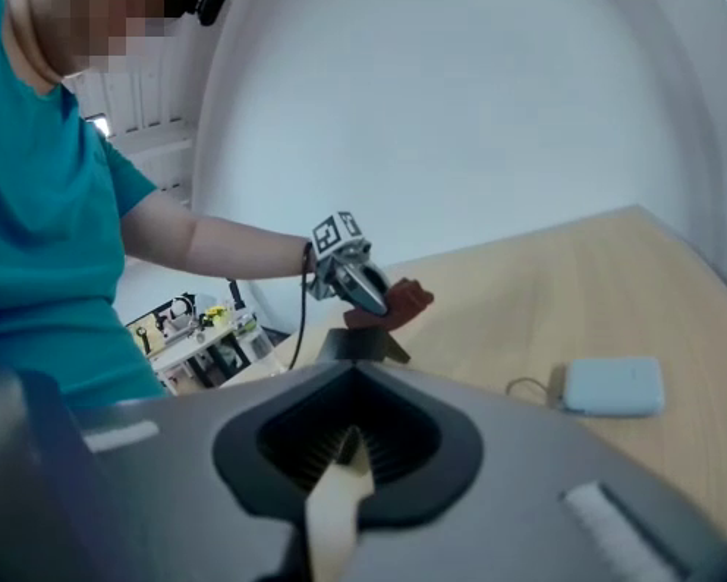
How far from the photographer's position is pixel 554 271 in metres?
0.376

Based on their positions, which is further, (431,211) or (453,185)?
(431,211)

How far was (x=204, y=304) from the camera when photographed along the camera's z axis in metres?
2.571

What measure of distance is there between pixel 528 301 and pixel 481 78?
2.045ft

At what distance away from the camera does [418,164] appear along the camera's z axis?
70.2 centimetres

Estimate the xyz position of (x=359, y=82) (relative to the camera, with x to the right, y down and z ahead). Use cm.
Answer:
(-0.4, -79.0, 63.0)

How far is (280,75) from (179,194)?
350.8cm

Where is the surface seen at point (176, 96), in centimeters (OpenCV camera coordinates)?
(-185.6, -186.9, 124.1)

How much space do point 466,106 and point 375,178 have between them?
442mm

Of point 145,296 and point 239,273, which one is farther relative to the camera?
point 145,296

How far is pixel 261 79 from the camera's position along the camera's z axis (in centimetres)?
87.8

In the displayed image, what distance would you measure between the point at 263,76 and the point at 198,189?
2.583 meters

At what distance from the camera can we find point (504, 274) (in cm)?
47.3

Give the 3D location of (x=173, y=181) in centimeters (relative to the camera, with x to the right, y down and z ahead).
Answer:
(-316.2, -173.5, 265.9)

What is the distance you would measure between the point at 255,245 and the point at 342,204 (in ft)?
2.539

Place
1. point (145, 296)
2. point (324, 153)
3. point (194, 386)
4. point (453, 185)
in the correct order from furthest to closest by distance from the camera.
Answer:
1. point (145, 296)
2. point (194, 386)
3. point (324, 153)
4. point (453, 185)

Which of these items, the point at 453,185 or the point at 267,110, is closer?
the point at 453,185

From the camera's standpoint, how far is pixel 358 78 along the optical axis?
621mm

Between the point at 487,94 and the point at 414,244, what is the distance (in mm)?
600

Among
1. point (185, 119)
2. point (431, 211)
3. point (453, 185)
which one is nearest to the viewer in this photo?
point (453, 185)

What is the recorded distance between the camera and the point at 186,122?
5.266 feet

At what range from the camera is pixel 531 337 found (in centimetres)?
28.8

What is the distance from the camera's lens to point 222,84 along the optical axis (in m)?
1.102
